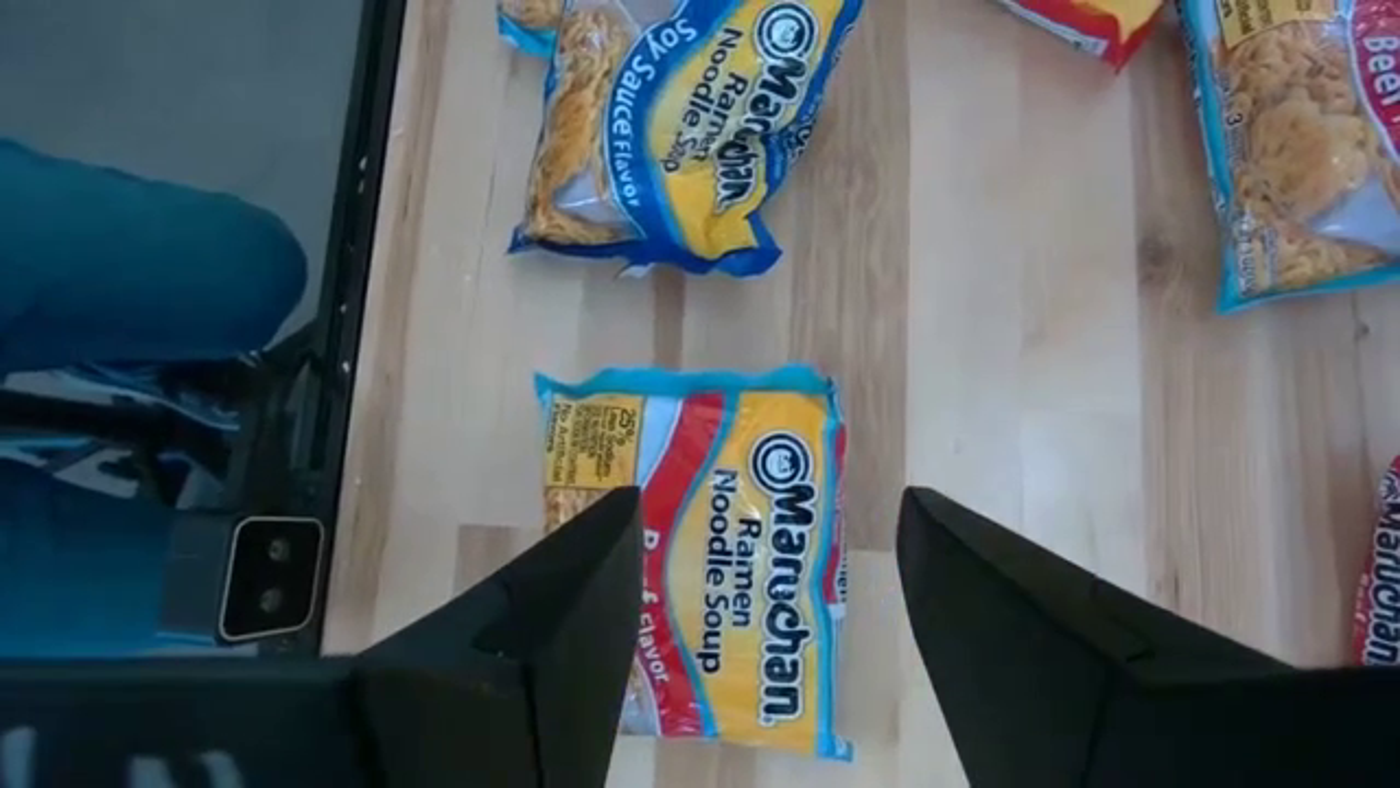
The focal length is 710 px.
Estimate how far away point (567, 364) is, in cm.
29.5
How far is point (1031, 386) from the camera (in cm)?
27.1
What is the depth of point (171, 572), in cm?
24.1
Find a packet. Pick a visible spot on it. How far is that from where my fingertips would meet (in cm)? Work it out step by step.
Where the fingertips would meet: pixel (774, 520), depth ≈ 10.9 cm
Packet: pixel (722, 438), depth ≈ 25.1 cm
Ahead = object depth - fingertip depth = 25.1 - 10.9 = 14.2 cm
Right of the fingertips ≈ -0.4 cm
Down from the fingertips ≈ -0.5 cm
Straight-line distance = √(ahead² + right² + down²) = √(14.2² + (-0.4)² + (-0.5)²) = 14.2 cm
